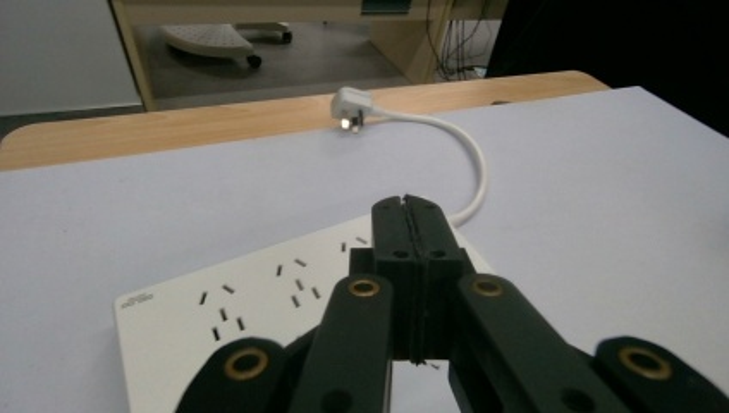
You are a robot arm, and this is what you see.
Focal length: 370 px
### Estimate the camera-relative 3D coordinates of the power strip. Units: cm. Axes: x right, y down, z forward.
(-6.1, 5.1, 21.1)

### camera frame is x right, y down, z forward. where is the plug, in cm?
(-1.1, -10.5, 36.2)

